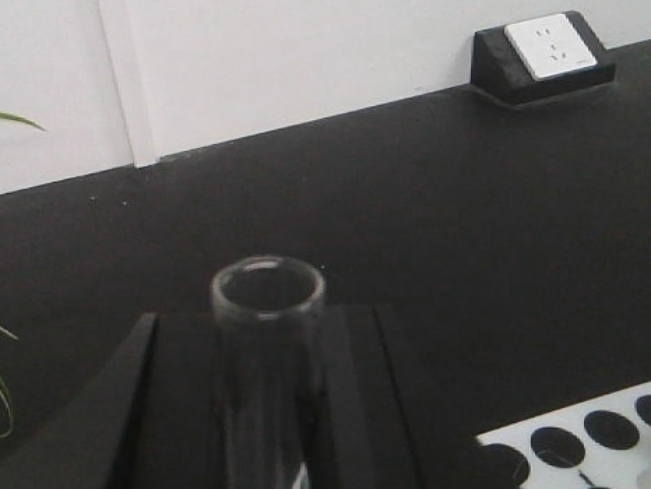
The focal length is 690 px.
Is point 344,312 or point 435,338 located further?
point 435,338

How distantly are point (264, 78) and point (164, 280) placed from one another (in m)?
0.304

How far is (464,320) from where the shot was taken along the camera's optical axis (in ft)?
1.779

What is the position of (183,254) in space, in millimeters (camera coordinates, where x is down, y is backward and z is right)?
(10, -629, -130)

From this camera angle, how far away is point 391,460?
0.271 feet

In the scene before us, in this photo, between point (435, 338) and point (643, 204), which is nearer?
point (435, 338)

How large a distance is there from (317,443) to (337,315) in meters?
0.026

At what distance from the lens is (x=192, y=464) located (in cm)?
8.3

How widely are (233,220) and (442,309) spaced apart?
0.227m

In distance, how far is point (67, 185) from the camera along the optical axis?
2.457 feet

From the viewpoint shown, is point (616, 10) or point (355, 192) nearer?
point (355, 192)

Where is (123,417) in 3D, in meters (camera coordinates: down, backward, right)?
(0.021, -0.085, -0.025)

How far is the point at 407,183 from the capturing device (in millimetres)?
709

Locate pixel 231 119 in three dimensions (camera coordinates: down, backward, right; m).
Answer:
(-0.148, -0.802, -0.111)

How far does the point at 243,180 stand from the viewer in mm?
732

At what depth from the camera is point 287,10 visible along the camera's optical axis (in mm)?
758

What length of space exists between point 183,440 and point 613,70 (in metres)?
0.901

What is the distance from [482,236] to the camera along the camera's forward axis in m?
0.629

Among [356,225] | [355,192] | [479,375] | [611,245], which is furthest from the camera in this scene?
[355,192]

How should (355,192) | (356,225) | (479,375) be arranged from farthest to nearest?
(355,192), (356,225), (479,375)

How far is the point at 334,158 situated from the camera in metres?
0.763

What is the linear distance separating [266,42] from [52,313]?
1.265 ft

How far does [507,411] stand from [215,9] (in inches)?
19.71
